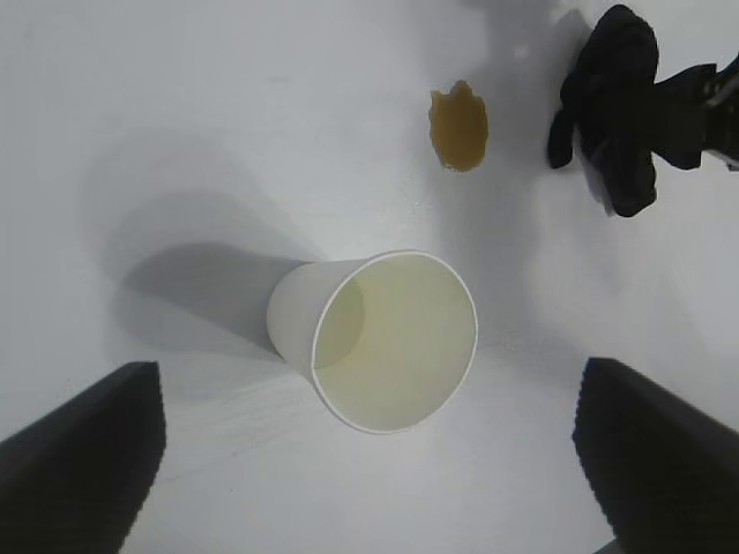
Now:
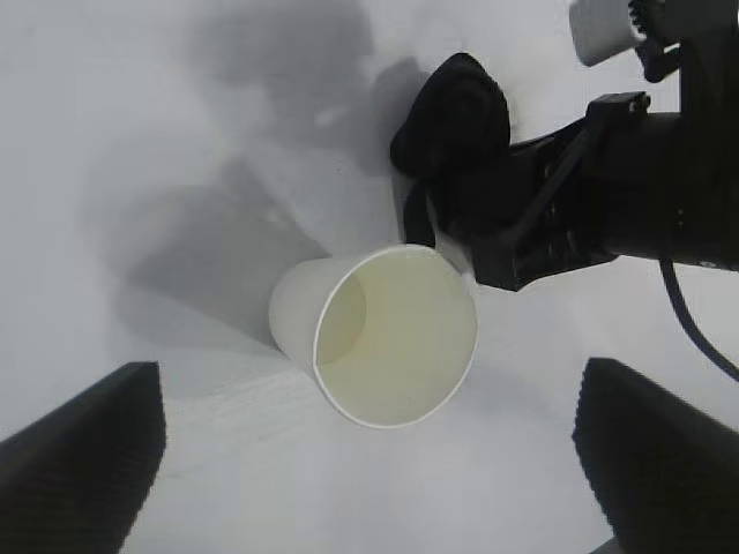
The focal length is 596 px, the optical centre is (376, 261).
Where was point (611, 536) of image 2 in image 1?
[612, 537]
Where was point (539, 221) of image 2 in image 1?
moved
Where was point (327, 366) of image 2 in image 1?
[326, 370]
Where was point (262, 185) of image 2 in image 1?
[262, 189]
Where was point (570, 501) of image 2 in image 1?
[570, 506]
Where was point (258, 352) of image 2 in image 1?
[256, 356]
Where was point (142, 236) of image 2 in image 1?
[141, 240]
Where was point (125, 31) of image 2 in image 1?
[125, 36]
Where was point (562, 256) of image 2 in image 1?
moved
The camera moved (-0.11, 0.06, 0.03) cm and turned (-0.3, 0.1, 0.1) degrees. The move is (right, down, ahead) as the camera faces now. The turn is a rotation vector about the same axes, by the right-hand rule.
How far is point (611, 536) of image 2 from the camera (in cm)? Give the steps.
In image 1: (612, 537)
Lens distortion: small
Corrected for the turn = (612, 537) rotated by (0.3, -0.1, -0.1) degrees = (611, 533)
Shift in y = 533 - 536 = -3 px, too small to triangulate
Depth: about 40.2 cm
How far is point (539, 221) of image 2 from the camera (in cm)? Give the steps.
In image 1: it moved, so can't triangulate
Depth: about 23.3 cm
